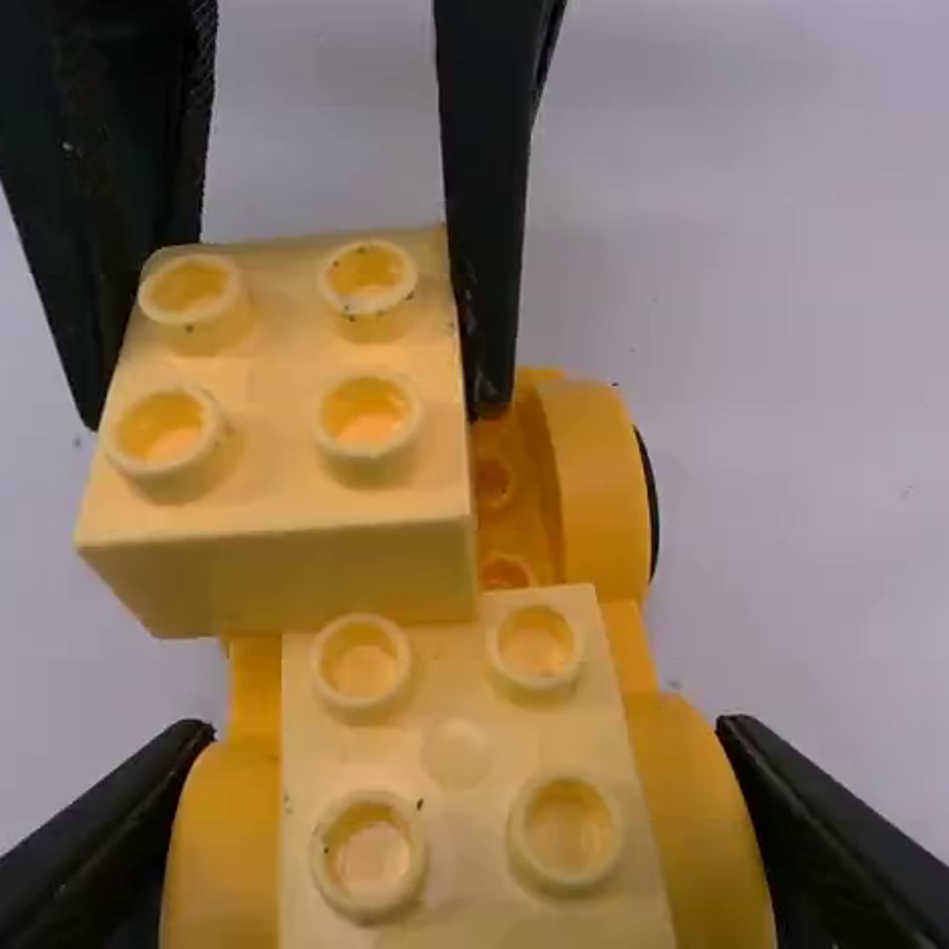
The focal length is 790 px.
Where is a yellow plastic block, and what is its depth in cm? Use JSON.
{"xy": [280, 481], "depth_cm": 6.6}
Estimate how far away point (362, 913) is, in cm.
6.1
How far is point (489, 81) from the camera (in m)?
0.070
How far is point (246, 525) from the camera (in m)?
0.064
